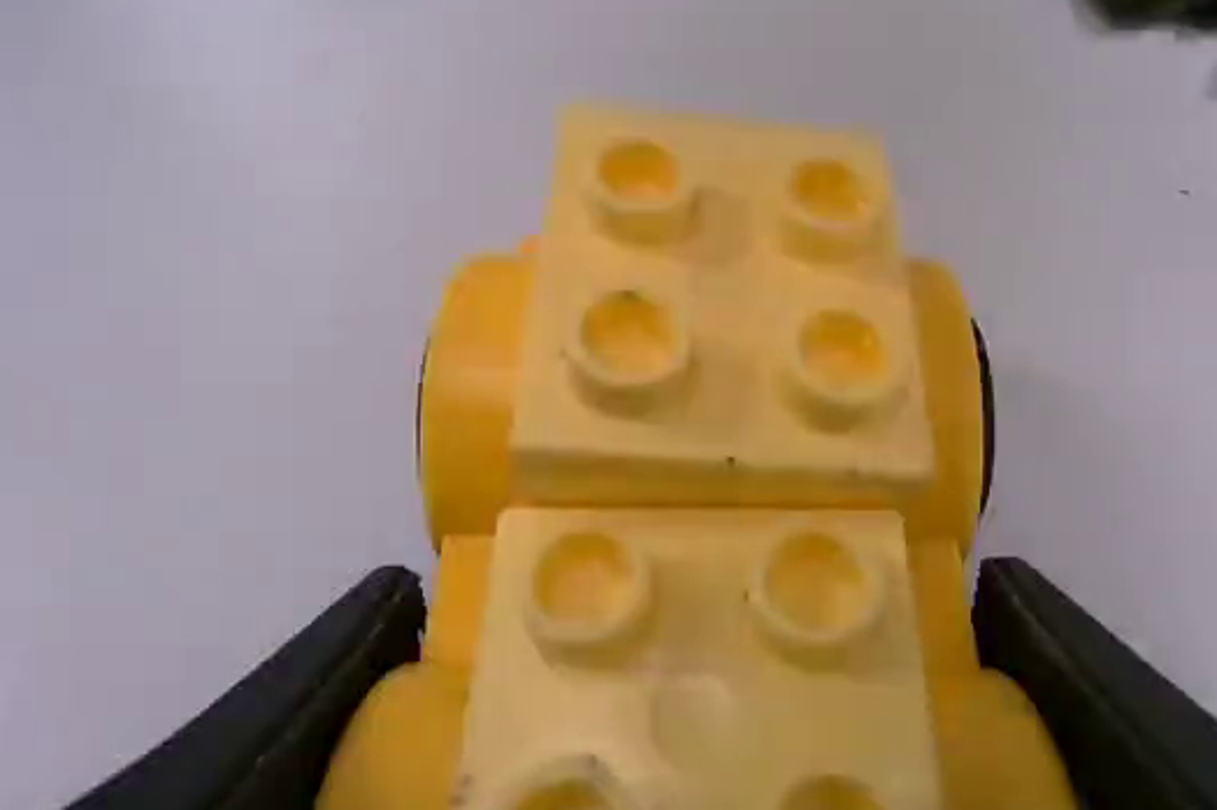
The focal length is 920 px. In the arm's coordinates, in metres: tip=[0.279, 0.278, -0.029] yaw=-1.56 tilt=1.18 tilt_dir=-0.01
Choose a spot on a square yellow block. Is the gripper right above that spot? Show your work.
Square yellow block: pixel (688, 667)
Spot straight below the gripper: (711, 616)
Error right in the image ≈ -0.003 m
Error up in the image ≈ -0.015 m
Image right, in the arm's axes = (cos(yaw), sin(yaw)) = (cos(-1.56), sin(-1.56)) = (0.011, -1.000)
Image up, in the arm's axes = (-sin(yaw), cos(yaw)) = (1.000, 0.011)
Move = error right · image right + error up · image up = -0.003 · (0.011, -1.000) + (-0.015) · (1.000, 0.011) = (-0.015, 0.003) m
Goal = tip + move = (0.279, 0.278) + (-0.015, 0.003) = (0.264, 0.281) m
Length of the move = √((-0.015)² + 0.003²) = 0.015 m
Lined up (within 0.02 m)? 0.015 < 0.02, so yes
